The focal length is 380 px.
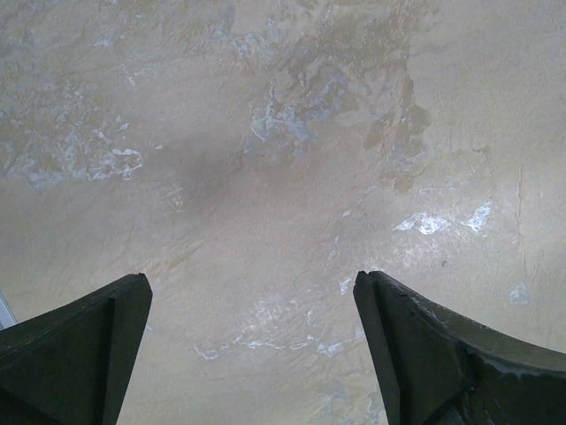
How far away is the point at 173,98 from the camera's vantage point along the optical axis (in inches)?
9.35

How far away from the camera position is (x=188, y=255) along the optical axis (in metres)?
0.254

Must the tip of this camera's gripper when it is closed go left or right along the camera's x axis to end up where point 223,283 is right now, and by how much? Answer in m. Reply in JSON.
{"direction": "left", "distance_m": 0.030}

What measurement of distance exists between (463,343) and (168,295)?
21.4cm

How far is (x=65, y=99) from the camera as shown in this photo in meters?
0.231

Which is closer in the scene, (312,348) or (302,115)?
(302,115)

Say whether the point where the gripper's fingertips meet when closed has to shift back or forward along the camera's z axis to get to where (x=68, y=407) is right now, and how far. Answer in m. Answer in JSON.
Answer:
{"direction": "back", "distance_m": 0.059}

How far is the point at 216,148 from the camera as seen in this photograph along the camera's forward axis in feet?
0.803

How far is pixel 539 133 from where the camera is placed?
264mm

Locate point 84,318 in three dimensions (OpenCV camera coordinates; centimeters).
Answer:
(-5.1, 2.7, 9.6)

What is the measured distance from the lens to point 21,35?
0.734 ft

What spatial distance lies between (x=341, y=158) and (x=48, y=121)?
0.188 metres

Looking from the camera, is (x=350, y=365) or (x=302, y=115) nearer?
(x=302, y=115)

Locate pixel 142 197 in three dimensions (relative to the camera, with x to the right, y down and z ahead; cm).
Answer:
(-9.1, -1.0, 24.5)

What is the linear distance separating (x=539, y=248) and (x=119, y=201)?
297 mm

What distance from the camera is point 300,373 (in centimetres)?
27.6

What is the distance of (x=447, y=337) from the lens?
83mm

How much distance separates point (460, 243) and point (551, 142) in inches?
3.69

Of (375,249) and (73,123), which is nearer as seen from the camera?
(73,123)

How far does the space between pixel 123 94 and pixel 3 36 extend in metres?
0.076

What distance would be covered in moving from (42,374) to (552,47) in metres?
0.324

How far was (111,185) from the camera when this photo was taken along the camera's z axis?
9.53 inches

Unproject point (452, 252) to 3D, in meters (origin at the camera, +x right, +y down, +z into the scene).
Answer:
(0.120, 0.029, 0.272)

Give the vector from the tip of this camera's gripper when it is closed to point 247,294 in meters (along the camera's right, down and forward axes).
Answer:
(-0.014, 0.030, 0.114)

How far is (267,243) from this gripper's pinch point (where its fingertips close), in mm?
110
